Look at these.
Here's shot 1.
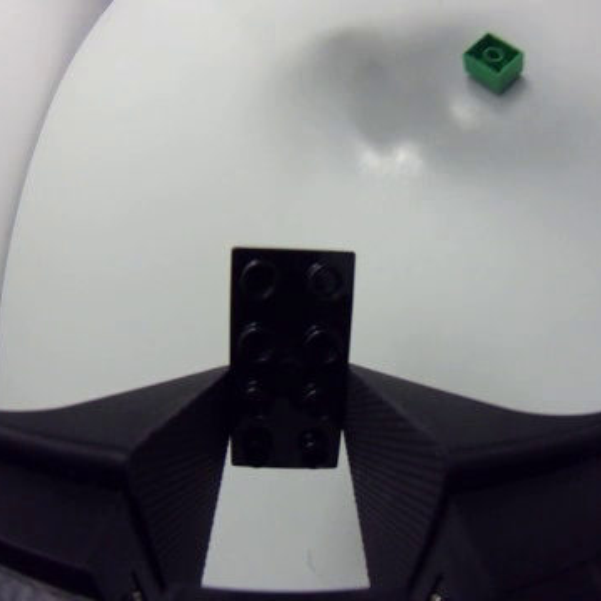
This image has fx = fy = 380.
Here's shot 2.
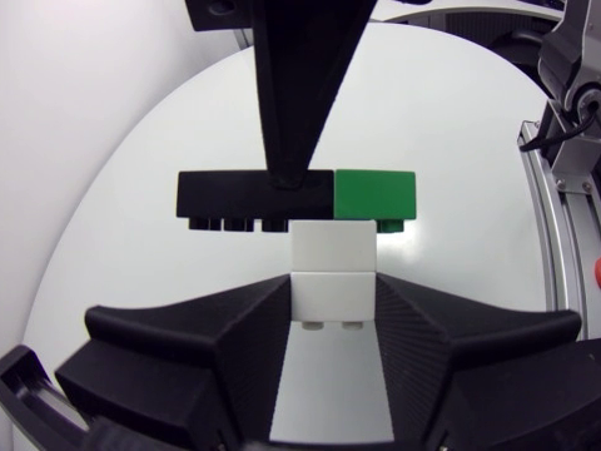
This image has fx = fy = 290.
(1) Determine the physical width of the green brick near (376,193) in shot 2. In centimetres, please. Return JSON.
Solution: {"answer_cm": 1.9}
